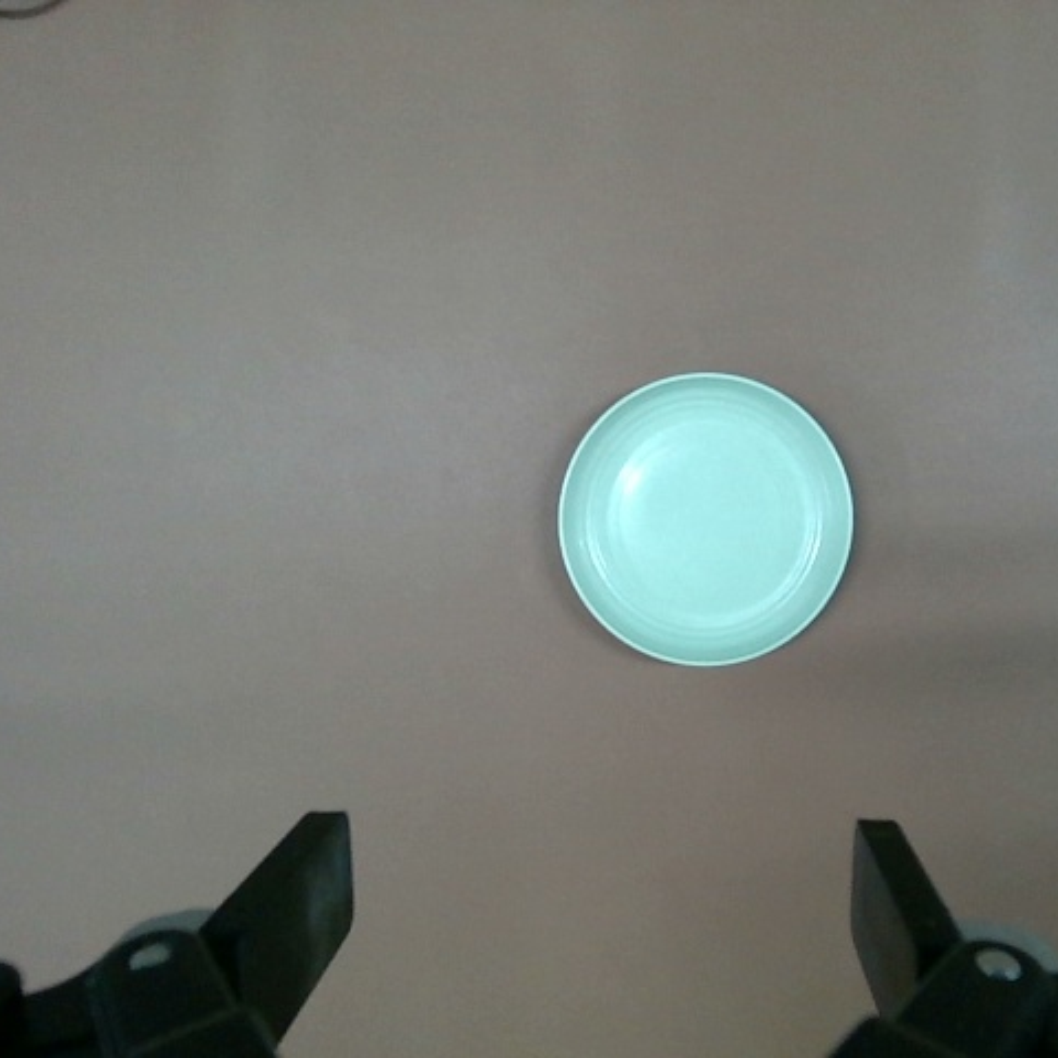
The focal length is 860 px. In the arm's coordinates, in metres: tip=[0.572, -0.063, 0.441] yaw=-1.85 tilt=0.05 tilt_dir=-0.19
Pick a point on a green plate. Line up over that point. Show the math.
Green plate: at (706, 490)
Spot straight below the gripper: (646, 601)
Offset right in the image: about 0.042 m
Offset up in the image: about 0.078 m
Image right, in the arm's axes = (cos(yaw), sin(yaw)) = (cos(-1.85), sin(-1.85)) = (-0.276, -0.961)
Image up, in the arm's axes = (-sin(yaw), cos(yaw)) = (0.961, -0.276)
Move = offset right * image right + offset up * image up = 0.042 * (-0.276, -0.961) + 0.078 * (0.961, -0.276) = (0.063, -0.062) m
Target = tip + move = (0.572, -0.063) + (0.063, -0.062) = (0.635, -0.125) m
Distance to move = sqrt(0.063^2 + (-0.062)^2) = 0.088 m
Already lined up (within 0.02 m)? 0.088 >= 0.02, so no
